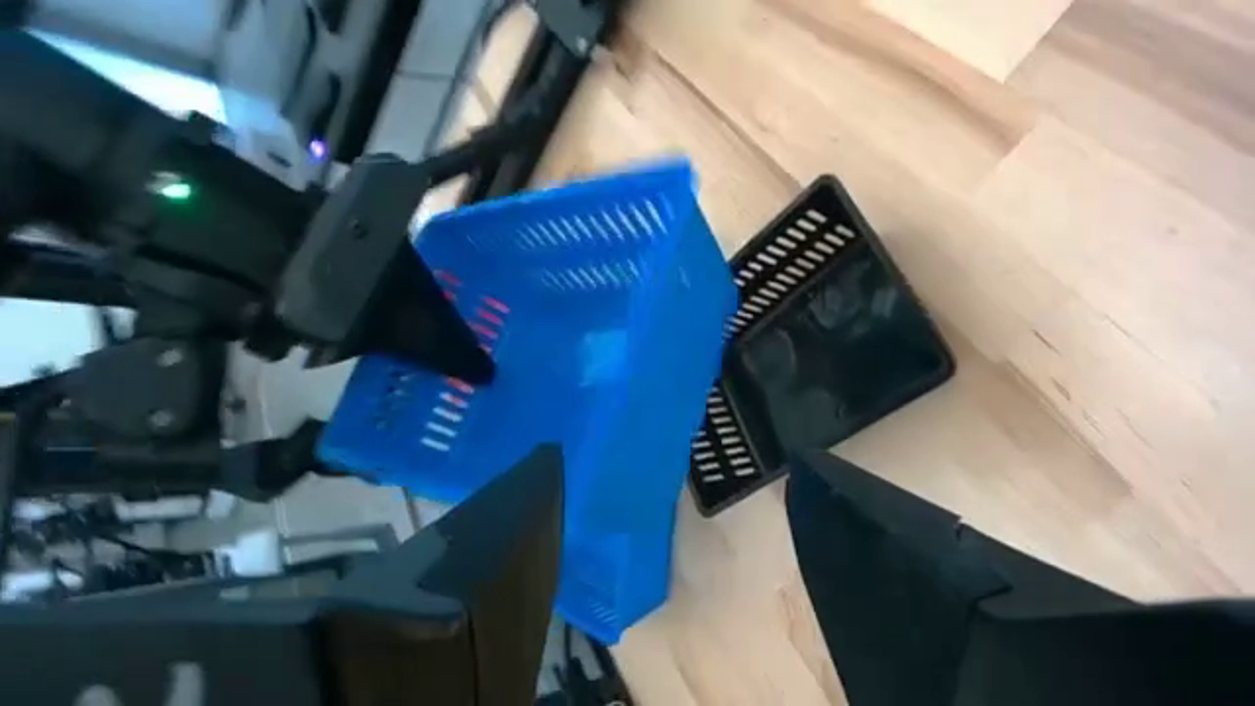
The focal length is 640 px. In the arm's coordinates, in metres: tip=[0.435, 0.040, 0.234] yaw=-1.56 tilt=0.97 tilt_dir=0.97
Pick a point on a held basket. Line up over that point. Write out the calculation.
Held basket: at (589, 373)
Spot straight below the gripper: (1096, 453)
Gap right in the picture ≈ -0.165 m
Gap up in the picture ≈ 0.038 m
Picture right, in the arm's axes = (cos(yaw), sin(yaw)) = (cos(-1.56), sin(-1.56)) = (0.011, -1.000)
Picture up, in the arm's axes = (-sin(yaw), cos(yaw)) = (1.000, 0.011)
Move = gap right × picture right + gap up × picture up = -0.165 × (0.011, -1.000) + 0.038 × (1.000, 0.011) = (0.036, 0.165) m
New position = tip + move = (0.435, 0.040) + (0.036, 0.165) = (0.471, 0.205) m
Distance to move = √(0.036² + 0.165²) = 0.169 m
Lined up to begin with (within 0.02 m)? 0.169 ≥ 0.02, so no
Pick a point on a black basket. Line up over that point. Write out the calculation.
Black basket: at (824, 353)
Spot straight below the gripper: (1096, 453)
Gap right in the picture ≈ -0.121 m
Gap up in the picture ≈ 0.054 m
Picture right, in the arm's axes = (cos(yaw), sin(yaw)) = (cos(-1.56), sin(-1.56)) = (0.011, -1.000)
Picture up, in the arm's axes = (-sin(yaw), cos(yaw)) = (1.000, 0.011)
Move = gap right × picture right + gap up × picture up = -0.121 × (0.011, -1.000) + 0.054 × (1.000, 0.011) = (0.053, 0.122) m
New position = tip + move = (0.435, 0.040) + (0.053, 0.122) = (0.488, 0.162) m
Distance to move = √(0.053² + 0.122²) = 0.133 m
Lined up to begin with (within 0.02 m)? 0.133 ≥ 0.02, so no
